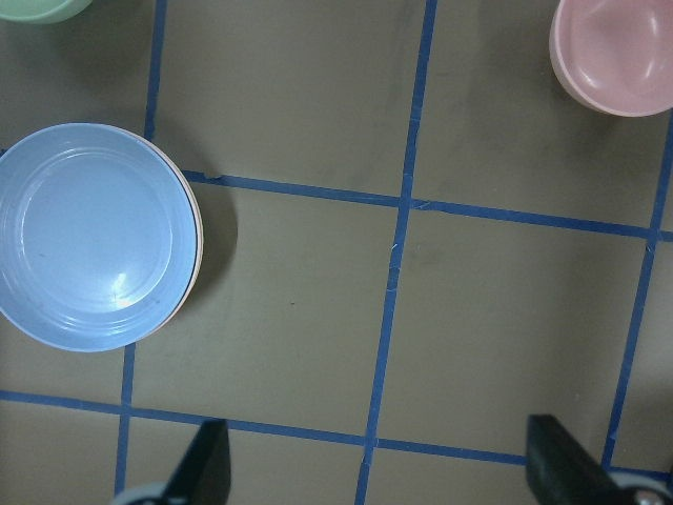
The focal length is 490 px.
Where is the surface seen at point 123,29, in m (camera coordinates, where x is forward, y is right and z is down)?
(0.449, -0.198, -0.205)

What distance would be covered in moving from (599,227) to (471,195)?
0.412ft

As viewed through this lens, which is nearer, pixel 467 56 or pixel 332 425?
pixel 467 56

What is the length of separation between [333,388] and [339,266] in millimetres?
122

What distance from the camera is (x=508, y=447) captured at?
19.16 inches

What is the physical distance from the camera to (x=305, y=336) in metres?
0.479

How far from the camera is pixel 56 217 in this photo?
46.1cm

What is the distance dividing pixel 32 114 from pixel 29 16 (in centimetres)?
9.5

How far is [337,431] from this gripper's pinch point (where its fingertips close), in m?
0.351

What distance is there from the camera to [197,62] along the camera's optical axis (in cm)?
45.2

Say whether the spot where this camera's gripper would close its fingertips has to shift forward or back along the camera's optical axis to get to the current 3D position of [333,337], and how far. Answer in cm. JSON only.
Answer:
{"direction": "forward", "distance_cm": 31.8}

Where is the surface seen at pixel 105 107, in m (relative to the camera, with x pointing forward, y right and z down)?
(0.458, -0.218, -0.136)

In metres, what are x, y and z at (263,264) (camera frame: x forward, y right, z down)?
(0.472, -0.073, 0.012)

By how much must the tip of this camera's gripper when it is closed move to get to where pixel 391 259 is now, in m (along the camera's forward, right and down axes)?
(0.309, 0.039, -0.051)

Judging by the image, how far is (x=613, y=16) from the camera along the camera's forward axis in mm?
434

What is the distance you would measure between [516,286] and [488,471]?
190 millimetres

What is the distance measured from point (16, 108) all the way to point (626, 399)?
2.137 feet

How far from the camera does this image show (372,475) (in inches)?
19.44

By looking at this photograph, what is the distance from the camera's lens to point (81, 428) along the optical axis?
1.617ft

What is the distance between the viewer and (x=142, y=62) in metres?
0.453

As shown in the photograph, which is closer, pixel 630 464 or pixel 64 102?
pixel 64 102

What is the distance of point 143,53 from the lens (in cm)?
45.2

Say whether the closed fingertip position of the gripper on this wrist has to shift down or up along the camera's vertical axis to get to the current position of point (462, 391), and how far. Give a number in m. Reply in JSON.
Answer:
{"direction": "down", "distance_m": 0.079}

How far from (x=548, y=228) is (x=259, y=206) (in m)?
0.275
